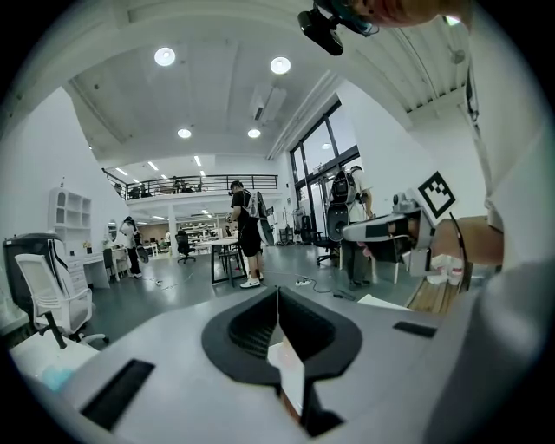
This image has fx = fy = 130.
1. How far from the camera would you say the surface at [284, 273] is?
2544mm or so.
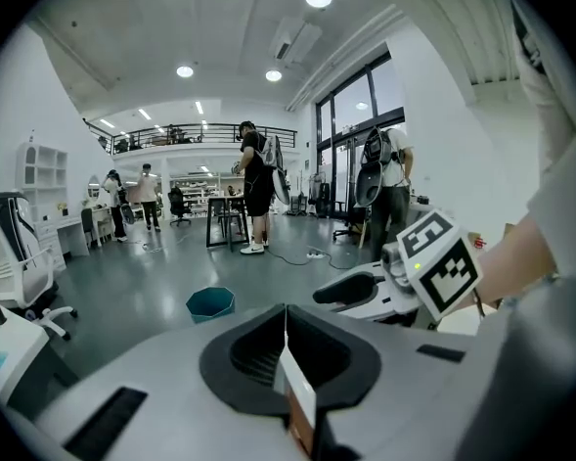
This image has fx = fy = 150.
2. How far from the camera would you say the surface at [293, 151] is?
5942mm or so.
